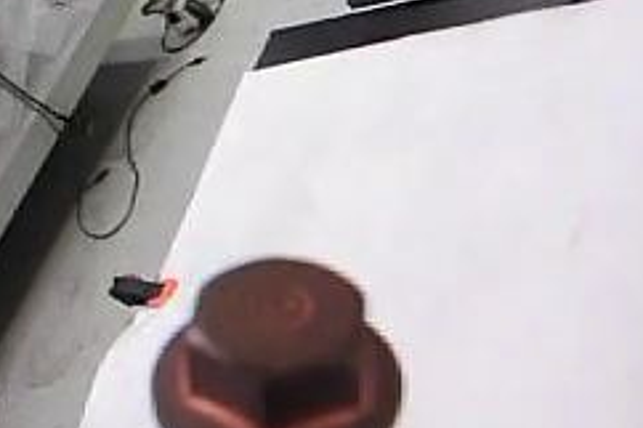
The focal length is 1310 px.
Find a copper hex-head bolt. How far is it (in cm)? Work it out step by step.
Position in the image: (277, 386)
Opposite edges: (158, 368), (397, 368)
Apparent size = 397 − 158 = 239 px
Real size ≈ 1.8 cm
Depth = focal length × real size / apparent size = 1310 × 1.8 / 239 = 9.9 cm
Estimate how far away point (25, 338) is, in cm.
247.7
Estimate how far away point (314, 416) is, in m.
0.094
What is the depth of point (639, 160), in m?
0.574
